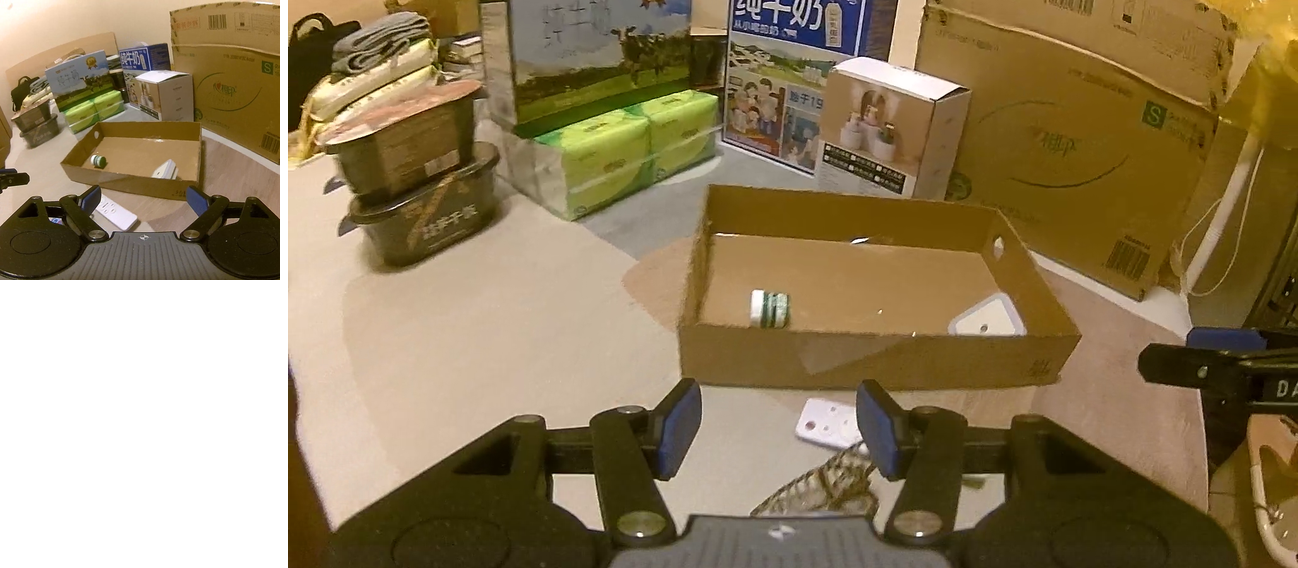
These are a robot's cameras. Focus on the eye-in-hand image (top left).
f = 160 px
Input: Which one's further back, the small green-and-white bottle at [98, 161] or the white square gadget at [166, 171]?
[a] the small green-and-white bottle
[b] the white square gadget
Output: [a]
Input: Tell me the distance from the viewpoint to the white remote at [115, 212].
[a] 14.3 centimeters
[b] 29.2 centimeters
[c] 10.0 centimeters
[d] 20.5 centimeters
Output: [b]
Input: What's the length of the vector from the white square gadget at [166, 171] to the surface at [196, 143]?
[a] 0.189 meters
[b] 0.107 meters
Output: [a]
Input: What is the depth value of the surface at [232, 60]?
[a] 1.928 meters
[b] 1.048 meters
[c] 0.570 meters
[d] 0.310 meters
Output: [d]
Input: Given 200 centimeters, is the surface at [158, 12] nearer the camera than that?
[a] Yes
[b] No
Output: [a]
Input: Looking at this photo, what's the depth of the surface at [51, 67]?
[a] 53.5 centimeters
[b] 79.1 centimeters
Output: [a]
